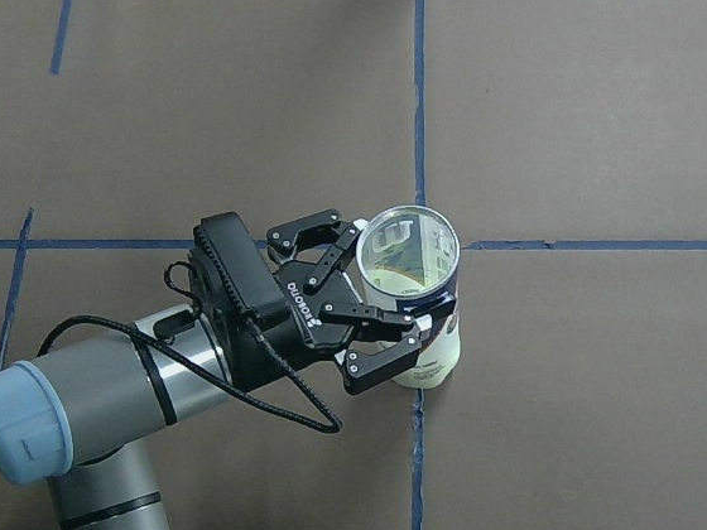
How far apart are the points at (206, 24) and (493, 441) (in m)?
0.57
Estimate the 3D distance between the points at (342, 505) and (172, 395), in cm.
26.3
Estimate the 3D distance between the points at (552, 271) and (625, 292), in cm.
7.6
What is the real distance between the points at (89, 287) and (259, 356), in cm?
36.1
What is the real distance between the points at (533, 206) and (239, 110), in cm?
33.3
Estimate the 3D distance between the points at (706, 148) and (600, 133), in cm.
11.4
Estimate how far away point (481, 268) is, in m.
0.89
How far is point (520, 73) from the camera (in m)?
0.98
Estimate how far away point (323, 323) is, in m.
0.64
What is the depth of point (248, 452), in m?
0.82
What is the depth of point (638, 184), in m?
0.93
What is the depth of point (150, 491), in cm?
67.3
